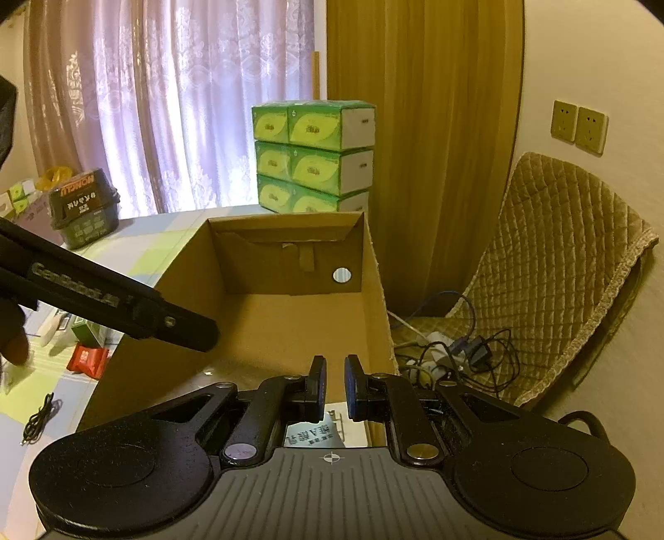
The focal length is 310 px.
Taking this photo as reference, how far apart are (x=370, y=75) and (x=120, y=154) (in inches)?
56.44

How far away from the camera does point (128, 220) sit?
0.723 m

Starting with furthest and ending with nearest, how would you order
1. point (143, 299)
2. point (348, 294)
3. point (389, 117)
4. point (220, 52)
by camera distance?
1. point (220, 52)
2. point (389, 117)
3. point (348, 294)
4. point (143, 299)

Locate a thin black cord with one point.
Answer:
[40, 420]

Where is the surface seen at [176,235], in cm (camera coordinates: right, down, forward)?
(-34.7, -11.6, 63.5)

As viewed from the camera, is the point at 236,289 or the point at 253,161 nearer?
the point at 236,289

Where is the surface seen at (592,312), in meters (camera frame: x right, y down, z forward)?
(0.450, 0.044, 0.392)

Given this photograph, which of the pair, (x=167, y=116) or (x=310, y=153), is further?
(x=167, y=116)

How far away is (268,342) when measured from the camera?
38.8cm

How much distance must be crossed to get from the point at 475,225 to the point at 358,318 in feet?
1.975

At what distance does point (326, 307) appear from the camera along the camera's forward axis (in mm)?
438

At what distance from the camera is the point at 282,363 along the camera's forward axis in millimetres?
362

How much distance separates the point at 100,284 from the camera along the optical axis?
0.086 m

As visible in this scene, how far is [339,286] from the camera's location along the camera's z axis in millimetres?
454

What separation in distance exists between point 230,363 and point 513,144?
84.2 centimetres

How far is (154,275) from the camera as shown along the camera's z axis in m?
0.515

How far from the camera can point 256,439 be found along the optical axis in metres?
0.061

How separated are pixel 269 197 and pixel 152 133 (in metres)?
1.128
